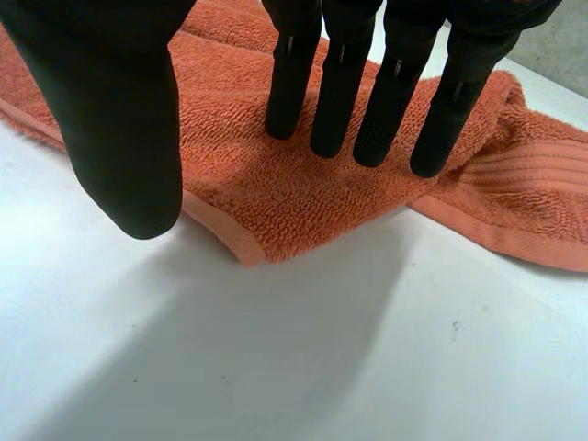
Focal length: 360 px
- 40cm: is point [392, 254] farther than that from the camera? (yes/no)
- No
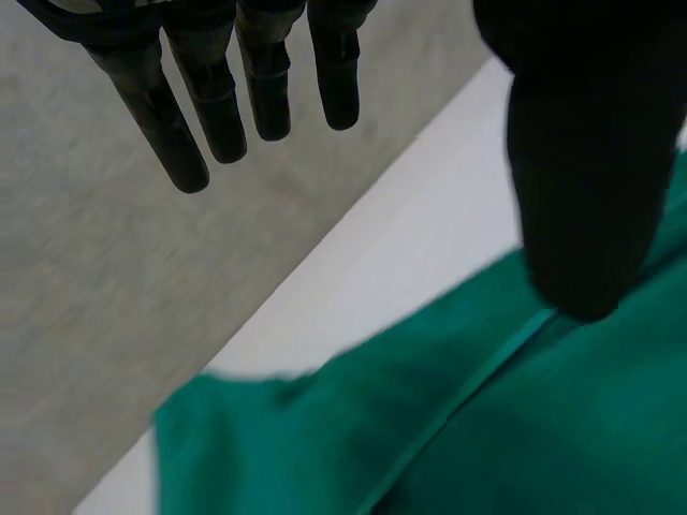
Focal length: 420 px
- 200cm: is point [396, 104] farther than that from the camera? (yes/no)
- No
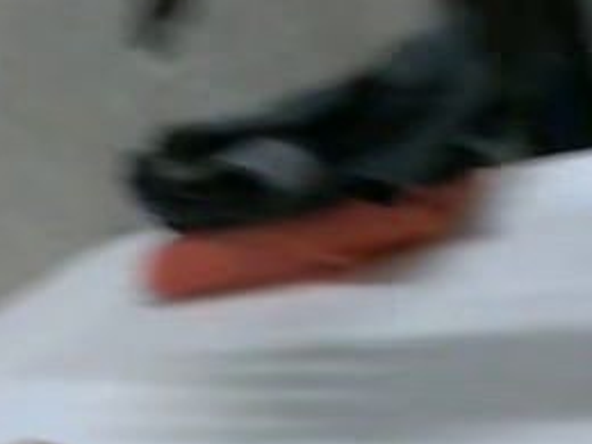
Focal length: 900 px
- 100cm: is point [185, 162] farther than that from the camera? (yes/no)
- No
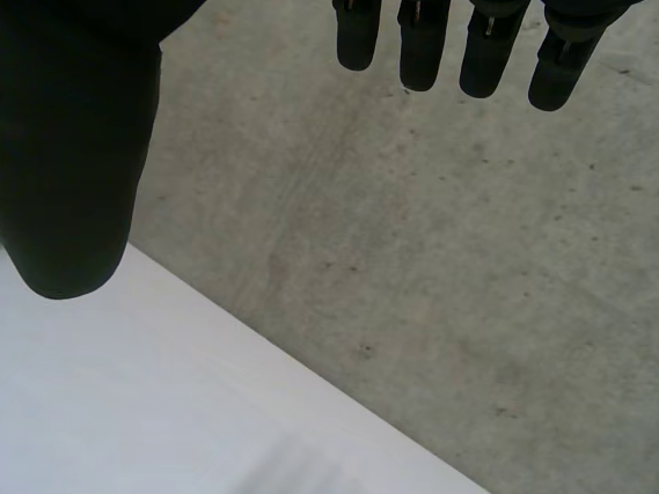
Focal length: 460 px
- 90cm: is point [265, 304] farther than that from the camera? (yes/no)
- No
